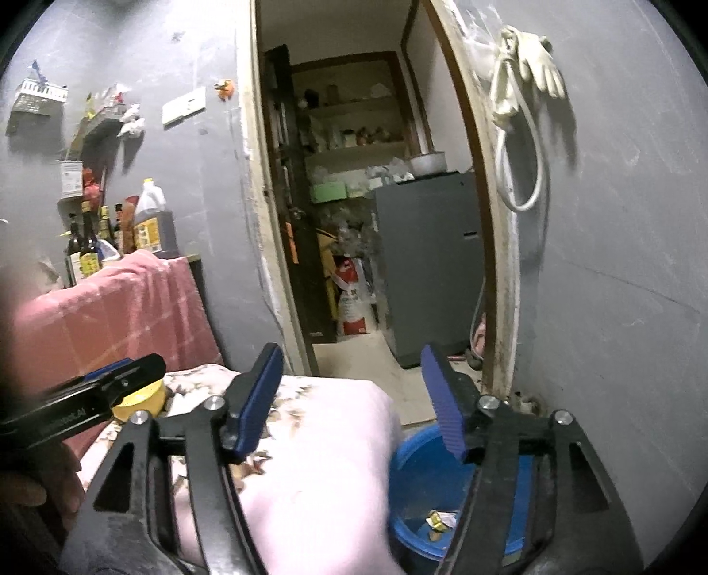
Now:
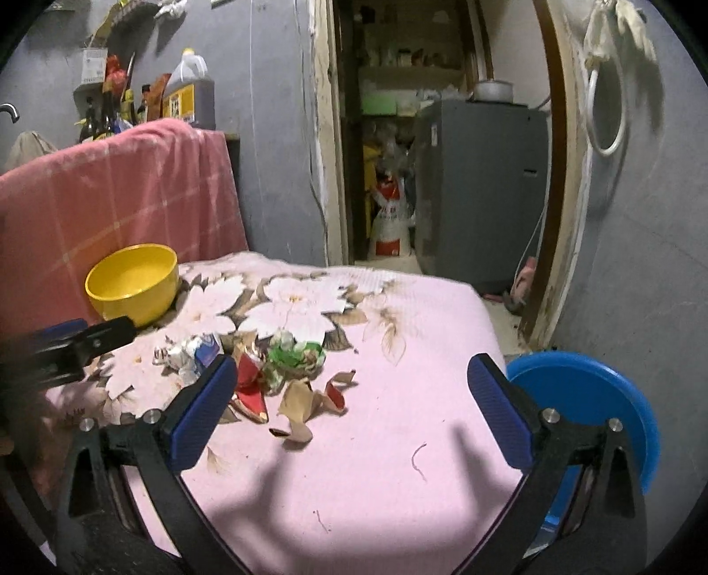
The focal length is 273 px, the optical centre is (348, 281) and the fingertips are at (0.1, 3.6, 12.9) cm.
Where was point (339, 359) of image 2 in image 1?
[263, 443]
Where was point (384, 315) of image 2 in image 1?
[293, 414]
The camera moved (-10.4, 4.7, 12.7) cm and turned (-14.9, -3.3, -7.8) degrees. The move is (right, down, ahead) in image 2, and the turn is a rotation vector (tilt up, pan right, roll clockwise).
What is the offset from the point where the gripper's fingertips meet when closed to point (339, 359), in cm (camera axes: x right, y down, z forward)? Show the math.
Same point in image 1: (263, 443)
Lens distortion: too large to triangulate
Estimated depth: about 21.0 cm
Right of the camera: about -0.7 cm
Down from the camera: about 6.2 cm
Offset = (right, down, depth) - fingertips = (-0.7, 6.2, 21.0) - (0.1, 3.6, 12.9) = (-0.8, 2.6, 8.1) cm
Is that point where the fingertips would close? no
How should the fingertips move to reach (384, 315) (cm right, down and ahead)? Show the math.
Same point in image 1: (293, 414)
Lens distortion: too large to triangulate
Estimated depth: about 24.1 cm
Right of the camera = (x - centre x) * depth / focal length = (384 - 348) * 24.1 / 273 = 3.2 cm
Down from the camera = (y - centre y) * depth / focal length = (315 - 281) * 24.1 / 273 = 3.0 cm
Offset = (right, down, depth) - fingertips = (3.2, 3.0, 24.1) - (0.1, 3.6, 12.9) = (3.1, -0.6, 11.2) cm
Is that point where the fingertips would close? no
